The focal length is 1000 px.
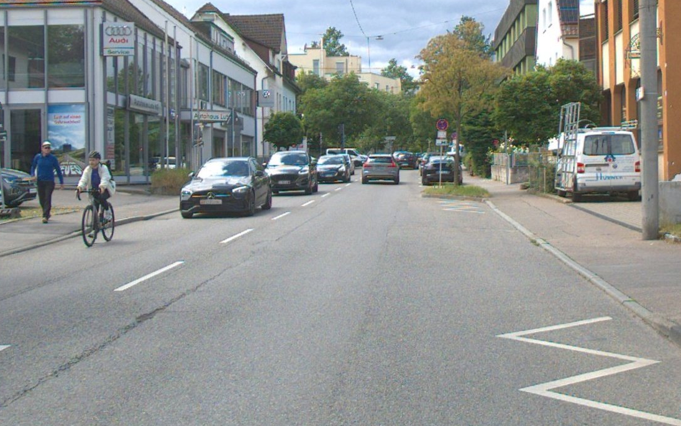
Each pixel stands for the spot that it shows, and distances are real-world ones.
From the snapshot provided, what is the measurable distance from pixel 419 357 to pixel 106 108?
106ft

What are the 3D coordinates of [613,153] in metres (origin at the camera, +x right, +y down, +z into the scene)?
(7.64, -1.58, 27.80)

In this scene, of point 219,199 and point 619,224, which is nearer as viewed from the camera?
point 619,224

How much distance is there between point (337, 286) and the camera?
11.6 meters

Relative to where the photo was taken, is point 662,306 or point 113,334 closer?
point 113,334

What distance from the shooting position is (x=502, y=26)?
74933 millimetres

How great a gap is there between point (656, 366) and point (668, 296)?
3387mm

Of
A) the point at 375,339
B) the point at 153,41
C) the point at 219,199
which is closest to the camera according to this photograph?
the point at 375,339

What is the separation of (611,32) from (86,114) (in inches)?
763

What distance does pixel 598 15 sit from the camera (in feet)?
121

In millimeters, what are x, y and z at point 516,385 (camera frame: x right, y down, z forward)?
(1175, 1090, 6721)

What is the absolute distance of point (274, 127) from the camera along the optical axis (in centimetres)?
6726

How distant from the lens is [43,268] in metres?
14.5

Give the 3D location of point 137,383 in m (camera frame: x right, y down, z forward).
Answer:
(-1.36, 1.08, 6.86)

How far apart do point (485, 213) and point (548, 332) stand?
1748 cm

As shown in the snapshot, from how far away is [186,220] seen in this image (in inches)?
956

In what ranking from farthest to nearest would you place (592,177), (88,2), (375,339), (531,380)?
(88,2)
(592,177)
(375,339)
(531,380)

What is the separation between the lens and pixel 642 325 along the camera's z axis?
357 inches

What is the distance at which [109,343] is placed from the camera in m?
8.23

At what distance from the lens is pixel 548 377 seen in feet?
23.0

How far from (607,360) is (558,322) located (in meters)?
1.72

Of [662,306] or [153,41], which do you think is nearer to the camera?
[662,306]

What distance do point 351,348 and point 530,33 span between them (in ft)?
175
